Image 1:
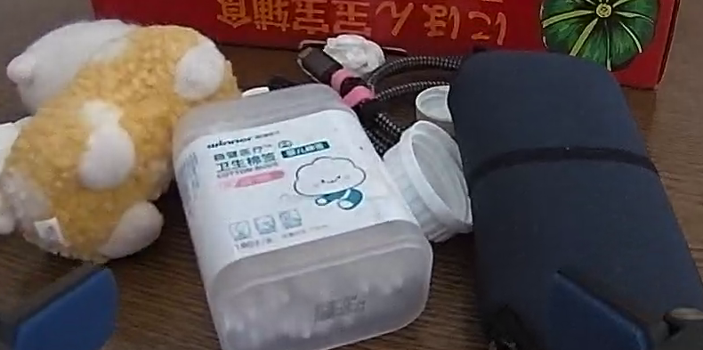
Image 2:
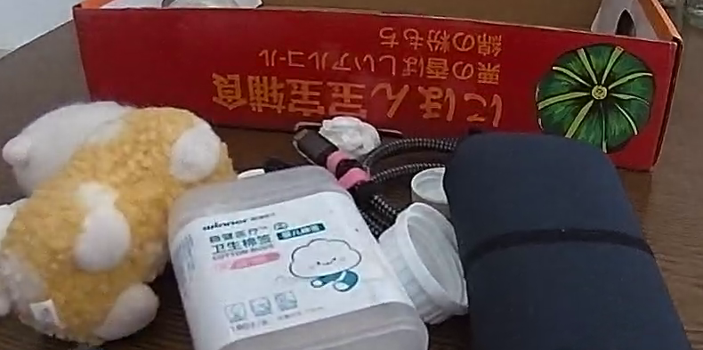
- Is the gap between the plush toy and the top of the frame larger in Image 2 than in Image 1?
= yes
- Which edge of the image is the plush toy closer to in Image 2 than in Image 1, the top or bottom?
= bottom
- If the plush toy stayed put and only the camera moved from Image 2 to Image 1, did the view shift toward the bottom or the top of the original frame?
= the bottom
